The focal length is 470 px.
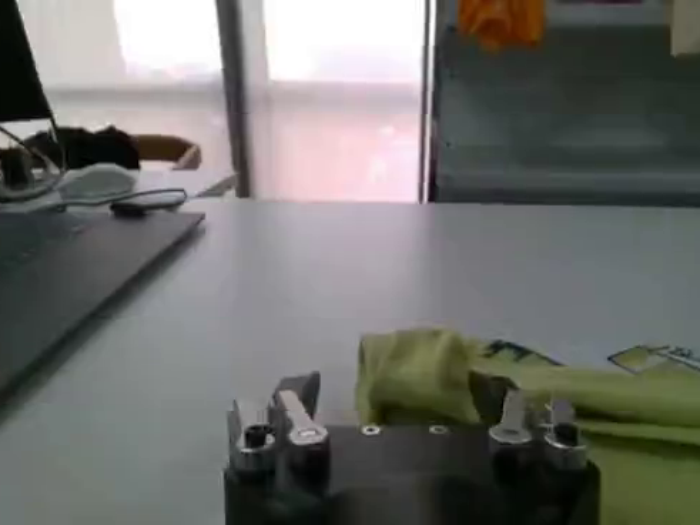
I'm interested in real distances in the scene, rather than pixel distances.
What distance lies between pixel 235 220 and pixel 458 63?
3.540ft

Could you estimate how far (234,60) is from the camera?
5.562 feet

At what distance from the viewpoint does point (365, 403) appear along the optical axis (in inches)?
8.44

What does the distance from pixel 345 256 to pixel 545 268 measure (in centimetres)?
18.0

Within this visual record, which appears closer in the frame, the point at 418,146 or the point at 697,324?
the point at 697,324

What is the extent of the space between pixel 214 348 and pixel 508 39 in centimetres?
98.9

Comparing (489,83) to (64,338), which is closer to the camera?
(64,338)

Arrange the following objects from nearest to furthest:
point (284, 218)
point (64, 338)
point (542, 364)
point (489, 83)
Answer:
1. point (542, 364)
2. point (64, 338)
3. point (284, 218)
4. point (489, 83)

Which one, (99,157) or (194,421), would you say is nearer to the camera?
(194,421)

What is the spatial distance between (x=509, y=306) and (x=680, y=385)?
0.412ft

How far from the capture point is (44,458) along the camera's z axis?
0.209 metres

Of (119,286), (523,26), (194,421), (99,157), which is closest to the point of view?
(194,421)

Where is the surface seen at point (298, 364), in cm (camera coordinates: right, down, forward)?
(-3.0, 5.9, 27.5)

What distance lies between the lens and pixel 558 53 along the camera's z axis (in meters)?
1.336

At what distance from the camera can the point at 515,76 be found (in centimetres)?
137.3

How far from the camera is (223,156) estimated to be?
185.4 centimetres

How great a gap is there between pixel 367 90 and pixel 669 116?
0.952m

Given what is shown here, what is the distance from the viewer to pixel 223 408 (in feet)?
0.784

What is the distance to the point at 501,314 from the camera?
327 mm

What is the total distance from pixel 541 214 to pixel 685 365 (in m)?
0.331

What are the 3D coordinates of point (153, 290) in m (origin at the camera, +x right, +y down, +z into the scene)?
(-0.155, 0.022, 0.378)

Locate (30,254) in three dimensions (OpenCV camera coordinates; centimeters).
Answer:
(-27.7, -0.7, 41.7)

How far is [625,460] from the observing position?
196 millimetres
